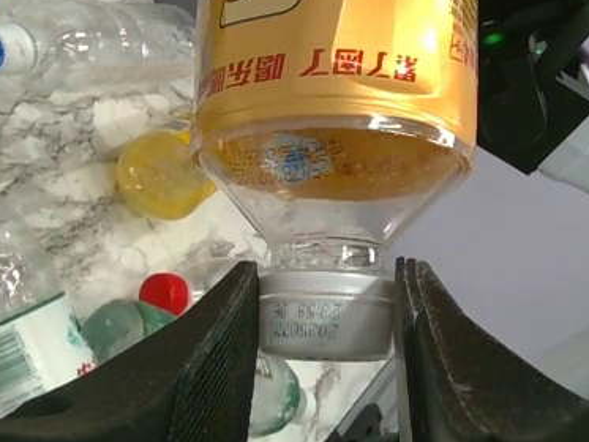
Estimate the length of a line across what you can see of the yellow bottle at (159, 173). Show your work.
Real span ≈ 6.7 cm
Endpoints: (143, 133), (177, 218)
Span in pixels = √((177 − 143)² + (218 − 133)²) = 92 px
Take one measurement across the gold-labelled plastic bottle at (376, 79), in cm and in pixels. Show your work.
Real span ≈ 5.7 cm
Endpoints: (198, 78), (476, 81)
Span in pixels = √((476 − 198)² + (81 − 78)²) = 278 px
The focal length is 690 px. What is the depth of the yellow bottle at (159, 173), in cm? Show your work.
Depth = focal length × real span ÷ span in pixels = 690 × 6.7 ÷ 92 = 50.2 cm
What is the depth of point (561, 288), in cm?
88.4
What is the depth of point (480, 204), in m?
0.899
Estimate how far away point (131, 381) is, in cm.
8.2
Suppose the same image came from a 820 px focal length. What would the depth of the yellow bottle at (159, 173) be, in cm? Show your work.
Depth = focal length × real span ÷ span in pixels = 820 × 6.7 ÷ 92 = 59.7 cm
